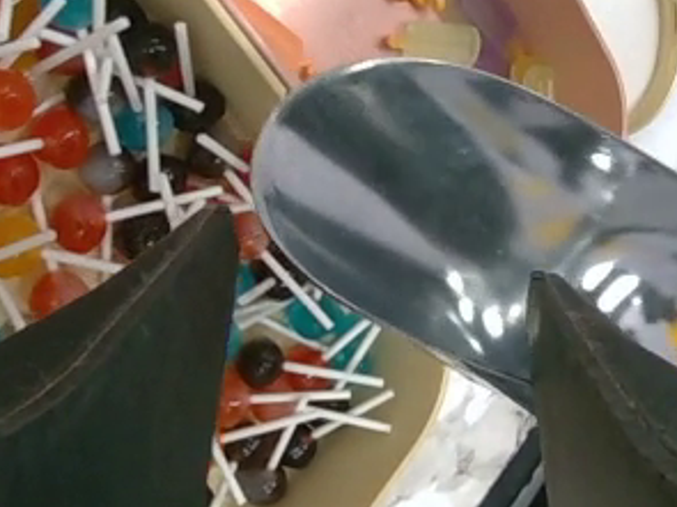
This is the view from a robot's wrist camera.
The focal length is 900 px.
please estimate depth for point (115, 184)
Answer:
Approximately 0.229m.
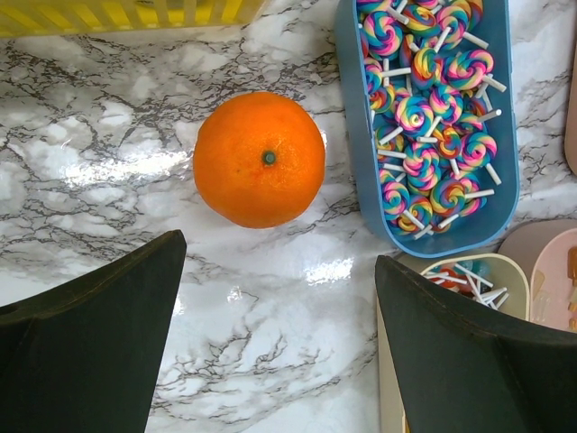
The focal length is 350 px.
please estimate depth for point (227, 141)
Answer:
Approximately 0.173m.
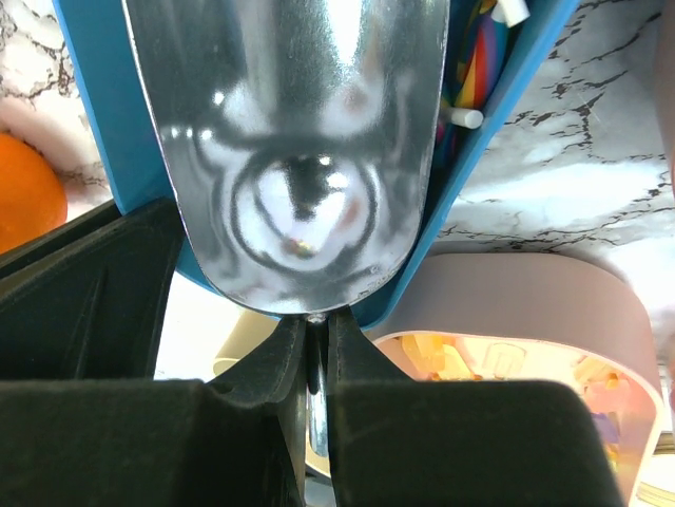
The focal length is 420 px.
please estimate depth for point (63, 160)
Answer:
Approximately 0.212m.
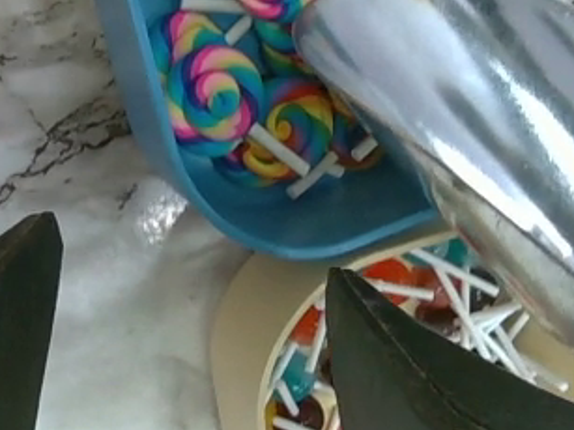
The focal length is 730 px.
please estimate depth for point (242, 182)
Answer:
Approximately 0.193m.
